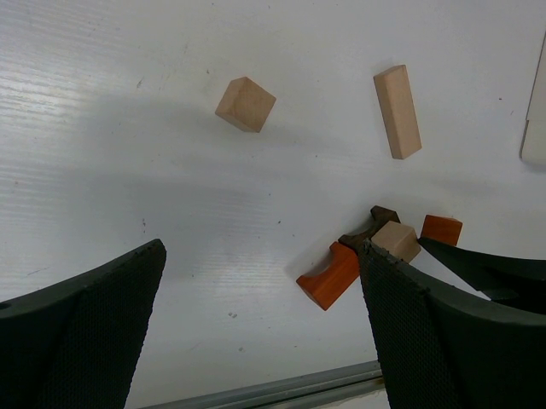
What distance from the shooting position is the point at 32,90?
0.683 feet

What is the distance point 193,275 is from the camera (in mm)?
286

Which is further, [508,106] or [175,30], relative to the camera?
[508,106]

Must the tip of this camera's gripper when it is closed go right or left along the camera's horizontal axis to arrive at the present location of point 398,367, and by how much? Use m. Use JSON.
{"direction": "right", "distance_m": 0.044}

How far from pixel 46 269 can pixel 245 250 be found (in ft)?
0.497

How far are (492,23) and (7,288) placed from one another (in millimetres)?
536

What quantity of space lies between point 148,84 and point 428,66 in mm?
287

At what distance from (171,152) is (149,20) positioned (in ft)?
0.298

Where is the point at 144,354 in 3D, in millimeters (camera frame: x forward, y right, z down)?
(282, -109, 124)

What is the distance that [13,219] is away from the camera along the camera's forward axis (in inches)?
8.61

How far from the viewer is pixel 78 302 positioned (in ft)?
0.277

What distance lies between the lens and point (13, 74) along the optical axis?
20.2cm

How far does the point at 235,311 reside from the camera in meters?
0.313

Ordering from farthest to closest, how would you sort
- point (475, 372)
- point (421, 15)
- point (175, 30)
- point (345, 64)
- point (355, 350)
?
point (355, 350)
point (421, 15)
point (345, 64)
point (175, 30)
point (475, 372)

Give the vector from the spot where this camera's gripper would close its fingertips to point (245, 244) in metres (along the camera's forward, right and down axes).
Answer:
(0.152, -0.019, 0.016)

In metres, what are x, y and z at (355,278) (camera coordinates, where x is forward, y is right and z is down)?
(0.333, 0.082, 0.070)

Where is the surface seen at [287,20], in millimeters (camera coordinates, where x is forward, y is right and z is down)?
(273, 11, -153)

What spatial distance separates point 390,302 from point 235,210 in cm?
19.9

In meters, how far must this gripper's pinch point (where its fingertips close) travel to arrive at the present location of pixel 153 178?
0.139

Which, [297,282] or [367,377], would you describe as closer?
[297,282]

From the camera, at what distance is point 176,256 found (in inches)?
10.83

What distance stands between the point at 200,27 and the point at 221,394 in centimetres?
32.7

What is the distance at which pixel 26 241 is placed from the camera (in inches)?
8.85

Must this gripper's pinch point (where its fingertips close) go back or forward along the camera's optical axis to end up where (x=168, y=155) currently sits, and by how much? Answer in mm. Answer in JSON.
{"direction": "forward", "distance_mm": 105}

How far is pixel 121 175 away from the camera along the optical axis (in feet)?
0.796

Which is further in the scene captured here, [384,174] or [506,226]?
[506,226]

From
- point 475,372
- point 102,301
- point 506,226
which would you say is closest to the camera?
point 475,372
